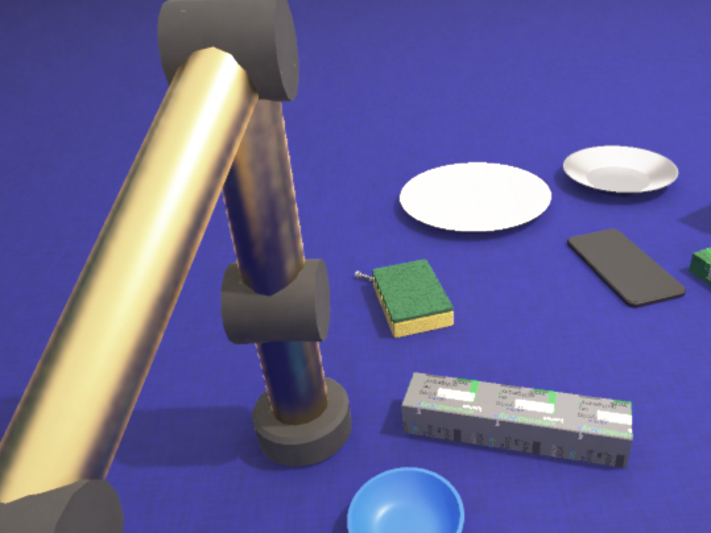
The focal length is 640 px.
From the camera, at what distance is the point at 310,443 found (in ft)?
1.773

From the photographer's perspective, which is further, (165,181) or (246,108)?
(246,108)

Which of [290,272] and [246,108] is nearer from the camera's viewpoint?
[246,108]

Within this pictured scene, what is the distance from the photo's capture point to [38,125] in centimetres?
139.0

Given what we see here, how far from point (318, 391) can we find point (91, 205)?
656 millimetres

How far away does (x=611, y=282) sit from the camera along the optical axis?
0.717m

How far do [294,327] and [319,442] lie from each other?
12.0 cm

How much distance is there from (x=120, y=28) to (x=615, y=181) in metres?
1.785

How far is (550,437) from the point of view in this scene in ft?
1.705

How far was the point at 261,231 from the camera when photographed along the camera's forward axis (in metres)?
0.456

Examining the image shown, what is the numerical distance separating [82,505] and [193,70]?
0.788 ft

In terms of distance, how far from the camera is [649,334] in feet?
2.123

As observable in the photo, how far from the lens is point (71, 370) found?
318 mm

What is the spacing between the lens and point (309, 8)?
222.3 cm

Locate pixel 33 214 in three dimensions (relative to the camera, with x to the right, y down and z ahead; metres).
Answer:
(-0.487, -0.079, 1.035)

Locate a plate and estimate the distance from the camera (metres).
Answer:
(475,197), 0.937 metres

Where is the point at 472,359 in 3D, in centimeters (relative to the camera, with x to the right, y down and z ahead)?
(12.1, 9.6, 64.6)
